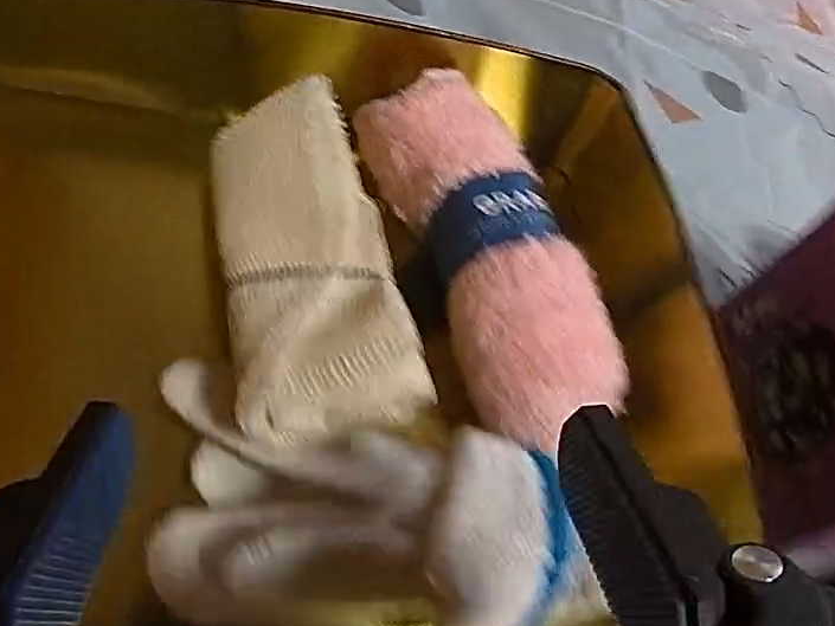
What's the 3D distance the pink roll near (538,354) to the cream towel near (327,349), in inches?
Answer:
2.3
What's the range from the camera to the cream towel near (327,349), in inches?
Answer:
6.6
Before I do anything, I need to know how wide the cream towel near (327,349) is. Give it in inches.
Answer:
1.7
